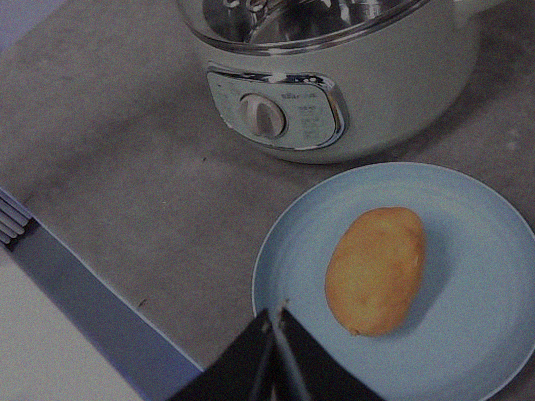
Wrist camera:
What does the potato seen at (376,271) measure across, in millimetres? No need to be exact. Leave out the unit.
61

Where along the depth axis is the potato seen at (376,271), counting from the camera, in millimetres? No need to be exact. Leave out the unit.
293

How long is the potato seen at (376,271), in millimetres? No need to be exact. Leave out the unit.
93

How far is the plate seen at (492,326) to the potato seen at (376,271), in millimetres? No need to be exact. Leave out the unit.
90

